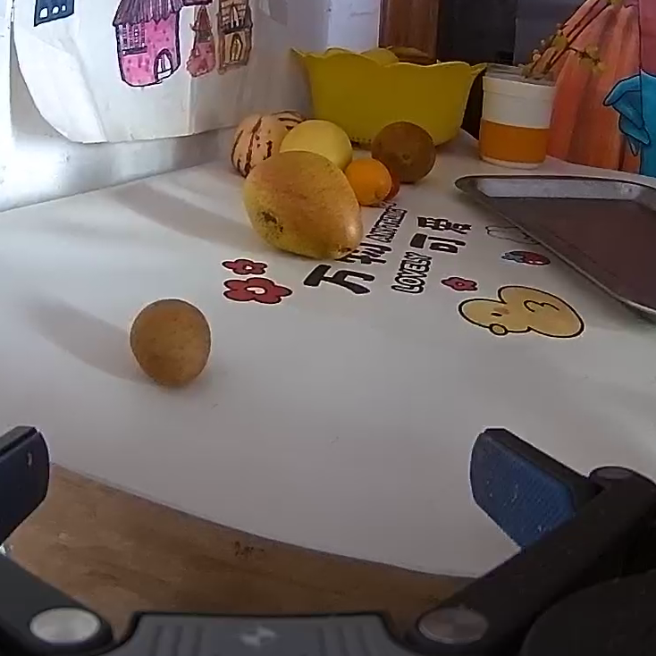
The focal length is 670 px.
**If the big yellow fruit at (300,204) rolls and bumps the brown round fruit at (405,147), does the brown round fruit at (405,147) get pushed right or left as the camera sees it?**
Right

**If the only one of the brown round fruit at (405,147) and the big yellow fruit at (300,204) left unmoved is the one nearest the lens, is the brown round fruit at (405,147) left unmoved?**
No

**If a tracker's offset is estimated x minus true x (rightward positive), and it put the estimate on the big yellow fruit at (300,204) when the truth was the brown round fruit at (405,147), is the offset negative or positive?**
Negative

